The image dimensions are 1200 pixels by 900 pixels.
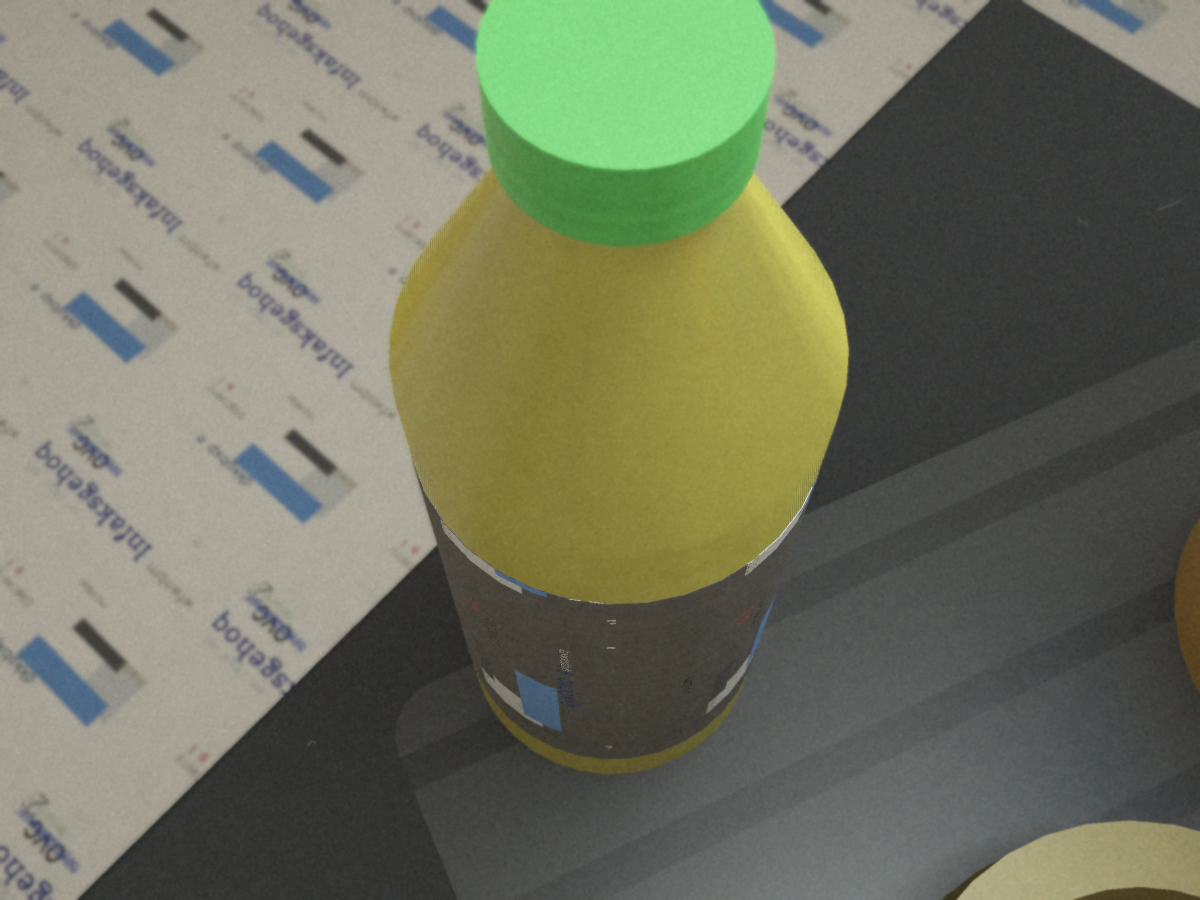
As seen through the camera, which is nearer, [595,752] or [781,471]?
[781,471]

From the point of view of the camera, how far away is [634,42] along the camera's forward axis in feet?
0.442

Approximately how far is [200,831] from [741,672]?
122mm

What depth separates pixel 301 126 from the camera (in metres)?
1.441

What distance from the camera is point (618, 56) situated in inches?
5.27

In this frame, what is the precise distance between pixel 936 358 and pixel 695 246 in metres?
0.205

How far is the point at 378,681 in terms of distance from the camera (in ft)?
0.995

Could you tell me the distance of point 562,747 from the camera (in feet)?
0.913

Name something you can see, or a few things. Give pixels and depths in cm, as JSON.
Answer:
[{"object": "bottle", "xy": [618, 375], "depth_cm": 15.6}]

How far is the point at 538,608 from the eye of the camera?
0.652ft

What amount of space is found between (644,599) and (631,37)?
0.273ft

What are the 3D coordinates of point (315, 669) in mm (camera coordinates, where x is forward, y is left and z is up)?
(305, 65, -50)

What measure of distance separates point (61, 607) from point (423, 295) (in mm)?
1143

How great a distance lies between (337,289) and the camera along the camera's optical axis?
4.437 ft

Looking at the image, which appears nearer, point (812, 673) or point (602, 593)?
point (602, 593)

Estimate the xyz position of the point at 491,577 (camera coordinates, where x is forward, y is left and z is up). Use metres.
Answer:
(0.198, 0.016, -0.019)

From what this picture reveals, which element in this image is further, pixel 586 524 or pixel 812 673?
pixel 812 673

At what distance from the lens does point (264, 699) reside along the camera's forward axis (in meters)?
1.171
